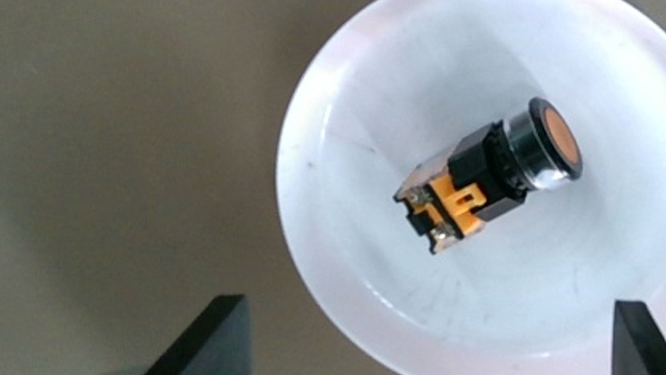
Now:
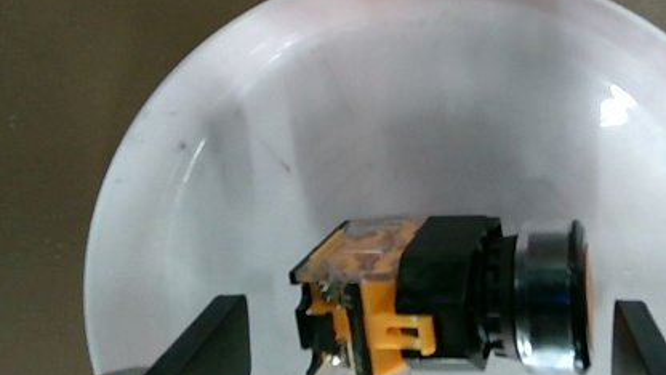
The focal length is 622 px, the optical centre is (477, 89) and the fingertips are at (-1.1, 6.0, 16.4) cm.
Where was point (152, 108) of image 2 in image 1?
[283, 147]
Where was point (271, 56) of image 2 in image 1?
[332, 90]
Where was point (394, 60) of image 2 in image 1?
[400, 58]
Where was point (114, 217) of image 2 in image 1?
[293, 219]
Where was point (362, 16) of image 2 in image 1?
[370, 43]
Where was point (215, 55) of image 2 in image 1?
[302, 104]
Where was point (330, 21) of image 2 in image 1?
[354, 54]
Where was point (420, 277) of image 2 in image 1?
[460, 166]
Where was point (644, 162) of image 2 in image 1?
[573, 47]
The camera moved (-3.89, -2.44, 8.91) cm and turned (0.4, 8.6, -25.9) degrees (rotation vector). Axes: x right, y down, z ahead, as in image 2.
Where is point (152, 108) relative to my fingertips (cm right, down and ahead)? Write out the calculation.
Match in image 1: (283, 147)
Lens distortion: small
With the camera's turn undone = (283, 147) rotated by (-0.4, -8.6, 25.9) degrees = (170, 37)
Disparity in y = 37 - 108 = -71 px
Pixels from centre = 37 - 89 = -52 px
Depth = (focal length * move down - pixels from centre * move ahead) / disparity = (622 * (-2.44) - (-52) * 8.91) / (-71) = (-1517.68 - (-463.32)) / (-71) = -1054.36 / (-71) = 14.9 cm
Right of the camera = (x - centre x) * depth / focal length = (152 - 477) * 14.9 / 622 = -7.8 cm
Down from the camera = (y - centre y) * depth / focal length = (108 - 89) * 14.9 / 622 = 0.5 cm
Offset = (right, down, depth) - fingertips = (-7.8, 0.5, 14.9) - (-1.1, 6.0, 16.4) = (-6.7, -5.5, -1.5) cm
Between the fingers? no
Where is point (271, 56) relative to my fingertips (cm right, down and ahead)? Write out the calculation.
Match in image 1: (332, 90)
Lens distortion: small
With the camera's turn undone = (332, 90) rotated by (-0.4, -8.6, 25.9) degrees = (247, 7)
Disparity in y = 7 - 56 = -49 px
Pixels from centre = 7 - 89 = -82 px
Depth = (focal length * move down - pixels from centre * move ahead) / disparity = (622 * (-2.44) - (-82) * 8.91) / (-49) = (-1517.68 - (-730.62)) / (-49) = -787.06 / (-49) = 16.1 cm
Right of the camera = (x - centre x) * depth / focal length = (271 - 477) * 16.1 / 622 = -5.3 cm
Down from the camera = (y - centre y) * depth / focal length = (56 - 89) * 16.1 / 622 = -0.9 cm
Offset = (right, down, depth) - fingertips = (-5.3, -0.9, 16.1) - (-1.1, 6.0, 16.4) = (-4.2, -6.9, -0.3) cm
Between the fingers? no
